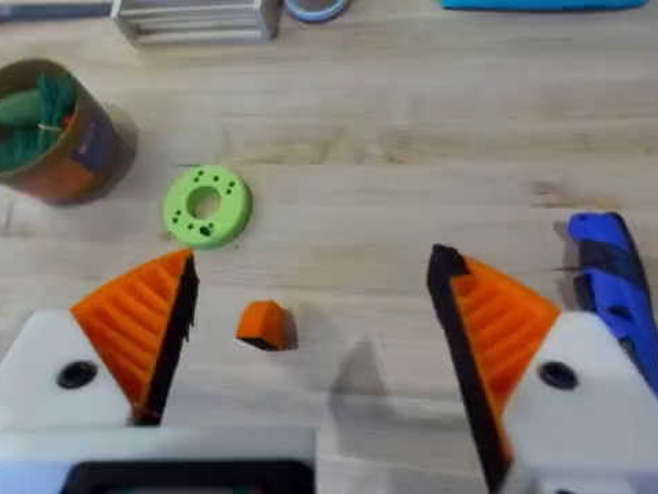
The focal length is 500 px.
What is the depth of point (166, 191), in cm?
54.9
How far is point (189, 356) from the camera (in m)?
0.483
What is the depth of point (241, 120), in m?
0.562
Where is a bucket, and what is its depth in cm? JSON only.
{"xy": [66, 177], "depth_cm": 51.2}
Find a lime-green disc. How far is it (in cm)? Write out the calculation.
Location: (206, 224)
Opposite edges: (176, 238), (237, 177)
Apparent span = sqrt((237 - 176)**2 + (238 - 177)**2) = 86 px
Physical span ~ 8.8 cm
Depth = focal length * physical span / apparent span = 500 * 8.8 / 86 = 51.2 cm
